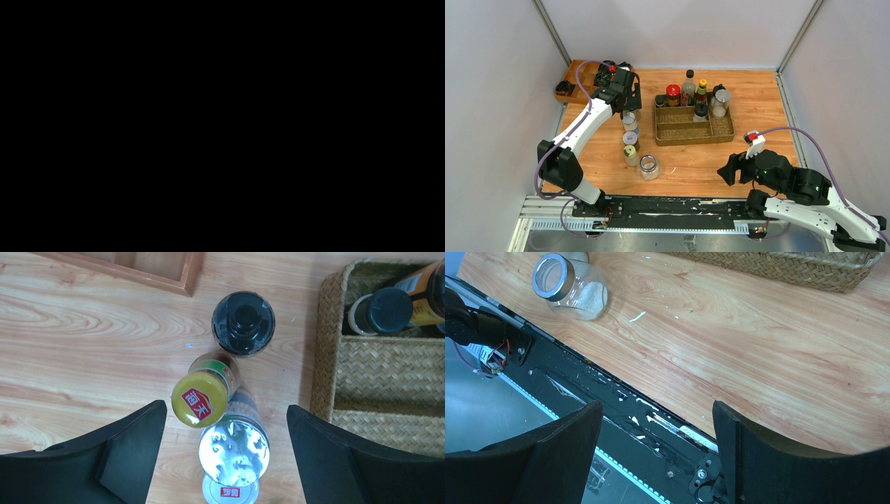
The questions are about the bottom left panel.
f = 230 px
**Question:** Compute the distance along the gripper's forward axis from the finger tips to the dark bottle at (x=242, y=323).
(A) 2 inches
(B) 3 inches
**Answer:** (B)

**Question:** Check whether the silver shaker at (x=234, y=449) sits less than 4 inches away from the jaw tips.
(A) No
(B) Yes
**Answer:** (B)

**Question:** With respect to the gripper, is the dark bottle at (x=242, y=323) located on the left or on the right?
(A) right
(B) left
**Answer:** (A)

